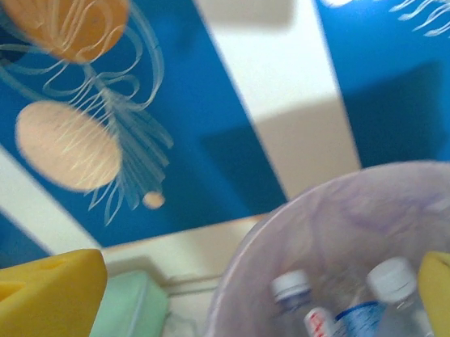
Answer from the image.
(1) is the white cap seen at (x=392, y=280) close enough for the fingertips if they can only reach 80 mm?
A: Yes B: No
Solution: B
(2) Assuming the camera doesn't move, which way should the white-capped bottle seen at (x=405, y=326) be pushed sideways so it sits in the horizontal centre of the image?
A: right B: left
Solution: B
